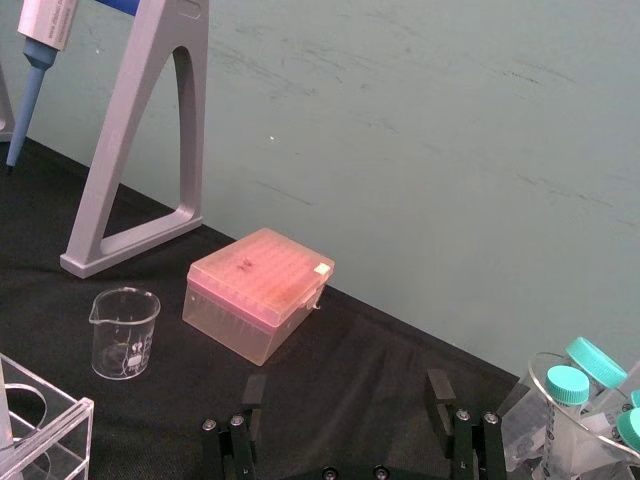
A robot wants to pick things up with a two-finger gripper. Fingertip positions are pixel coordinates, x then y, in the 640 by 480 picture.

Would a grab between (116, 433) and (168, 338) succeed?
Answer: No

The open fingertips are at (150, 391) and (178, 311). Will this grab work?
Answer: No

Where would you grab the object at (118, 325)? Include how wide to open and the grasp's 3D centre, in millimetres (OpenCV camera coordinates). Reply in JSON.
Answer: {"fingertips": [[69, 337], [171, 338]], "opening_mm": 61, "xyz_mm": [-133, 61, 258]}

